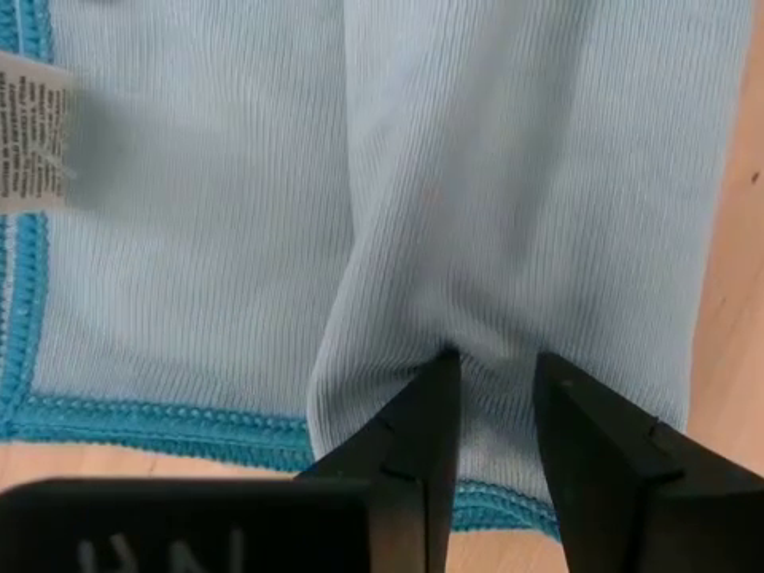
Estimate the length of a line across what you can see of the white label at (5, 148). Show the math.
Actual size ≈ 2.8 cm
Edge pixels: (5, 53), (5, 214)
Size in pixels = 214 − 53 = 161 px
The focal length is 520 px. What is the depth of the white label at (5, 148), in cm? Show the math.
Depth = focal length × actual size / size in pixels = 520 × 2.8 / 161 = 9.0 cm
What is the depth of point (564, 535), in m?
0.086
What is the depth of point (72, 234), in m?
0.103
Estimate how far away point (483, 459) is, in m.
0.111
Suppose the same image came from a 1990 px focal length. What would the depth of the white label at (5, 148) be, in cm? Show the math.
Depth = focal length × actual size / size in pixels = 1990 × 2.8 / 161 = 34.6 cm
